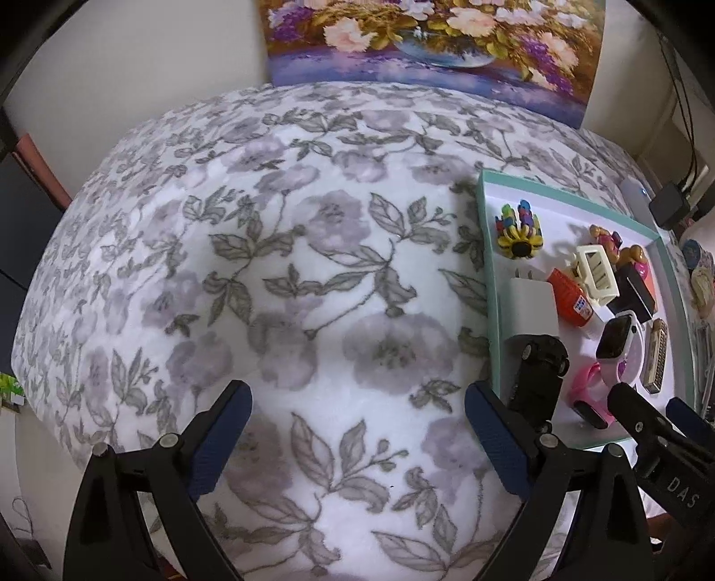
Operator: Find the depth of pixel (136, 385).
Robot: The camera is 18.1 cm from pixel (136, 385).
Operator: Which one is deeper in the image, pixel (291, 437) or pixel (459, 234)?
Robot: pixel (459, 234)
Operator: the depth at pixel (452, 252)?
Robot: Its depth is about 21.1 cm.
